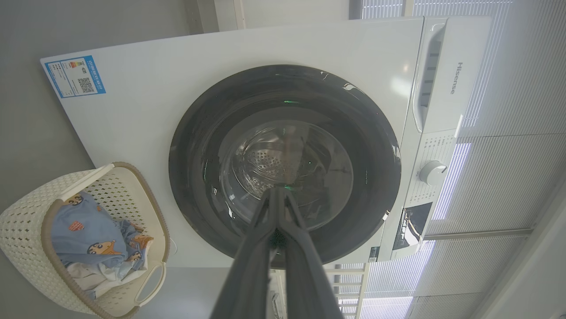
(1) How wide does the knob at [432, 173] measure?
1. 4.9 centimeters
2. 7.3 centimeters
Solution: 1
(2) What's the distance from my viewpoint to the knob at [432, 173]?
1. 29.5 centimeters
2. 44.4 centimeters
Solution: 2
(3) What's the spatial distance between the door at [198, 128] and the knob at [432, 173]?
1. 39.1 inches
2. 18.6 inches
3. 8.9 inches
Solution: 2
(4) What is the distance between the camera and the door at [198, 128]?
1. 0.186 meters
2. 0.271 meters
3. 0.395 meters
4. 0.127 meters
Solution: 3
